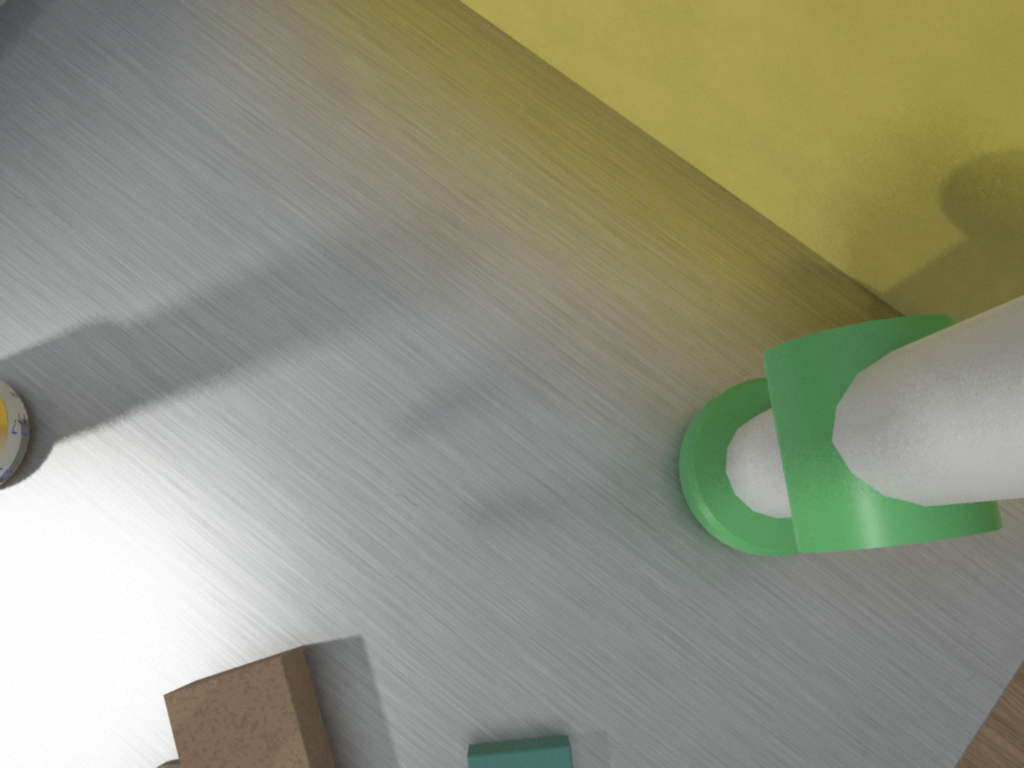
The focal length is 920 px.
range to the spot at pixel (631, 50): 57.3 cm
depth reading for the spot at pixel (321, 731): 57.3 cm
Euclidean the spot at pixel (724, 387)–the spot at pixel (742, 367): 1.9 cm
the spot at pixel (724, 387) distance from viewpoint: 62.1 cm
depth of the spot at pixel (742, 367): 62.4 cm
